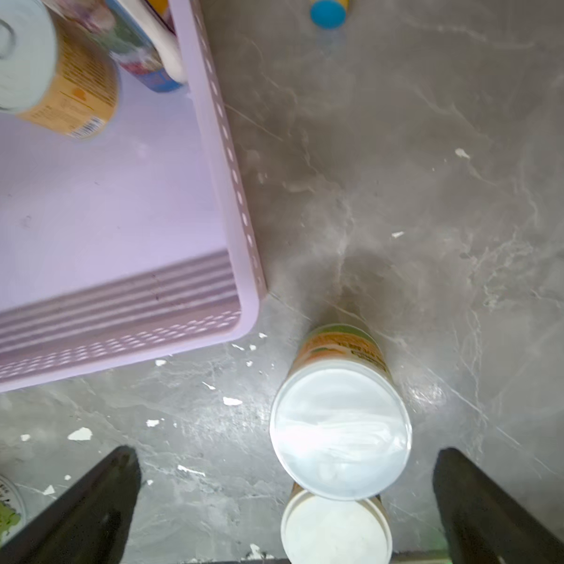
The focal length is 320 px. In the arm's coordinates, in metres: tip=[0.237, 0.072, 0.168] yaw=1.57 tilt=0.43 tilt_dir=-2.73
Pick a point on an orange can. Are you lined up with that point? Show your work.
Orange can: pixel (340, 429)
Going straight down, the gripper lands at: (308, 369)
Offset right in the image ~ 0.019 m
Offset up in the image ~ -0.029 m
Image right, in the arm's axes = (cos(yaw), sin(yaw)) = (cos(1.57), sin(1.57)) = (0.001, 1.000)
Image up, in the arm's axes = (-sin(yaw), cos(yaw)) = (-1.000, 0.001)
Move = offset right * image right + offset up * image up = 0.019 * (0.001, 1.000) + (-0.029) * (-1.000, 0.001) = (0.029, 0.019) m
Target = tip + move = (0.237, 0.072) + (0.029, 0.019) = (0.266, 0.091) m
Length of the move = sqrt(0.029**2 + 0.019**2) = 0.035 m
Lined up (within 0.02 m)? 0.035 >= 0.02, so no
